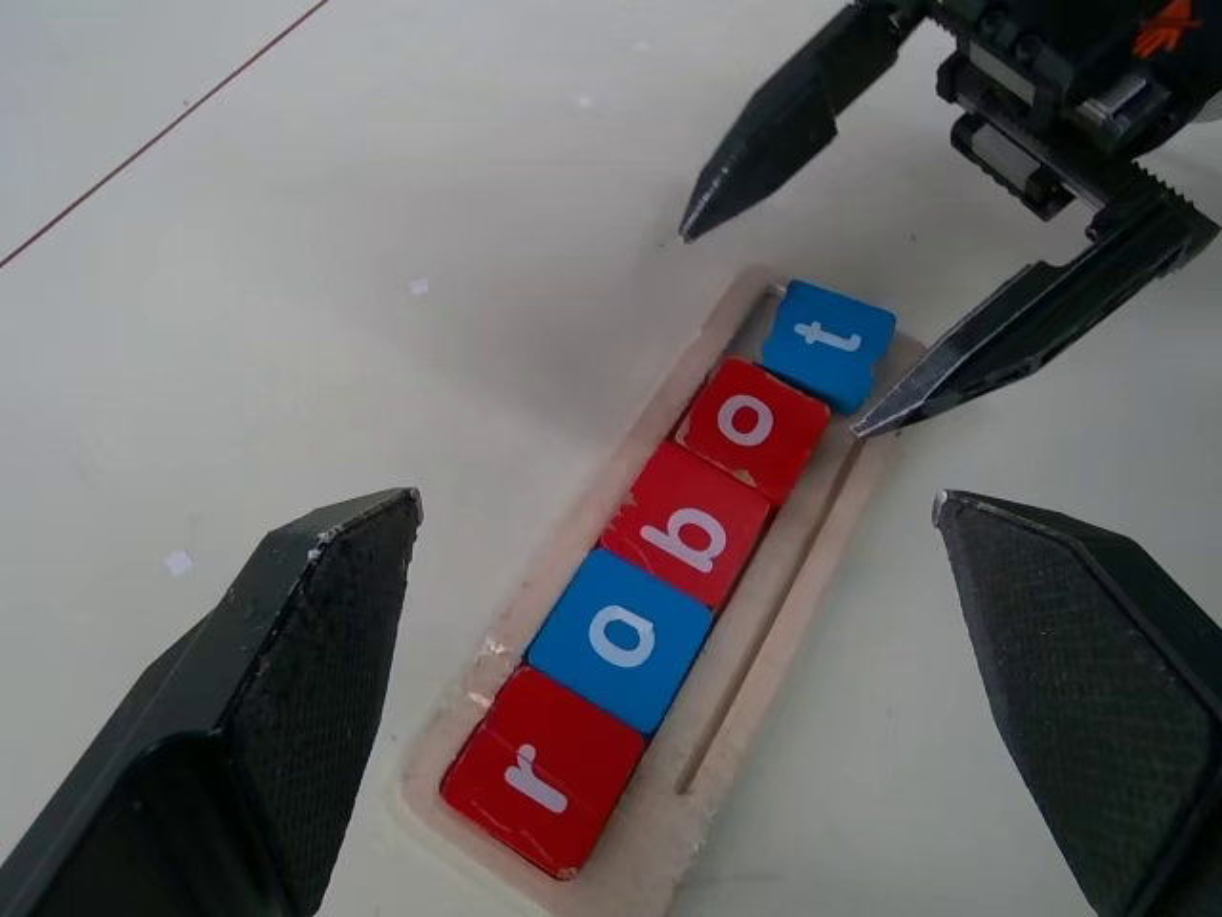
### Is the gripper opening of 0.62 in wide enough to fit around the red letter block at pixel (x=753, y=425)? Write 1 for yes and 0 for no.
0

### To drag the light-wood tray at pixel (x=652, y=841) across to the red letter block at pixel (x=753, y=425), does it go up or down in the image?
Up.

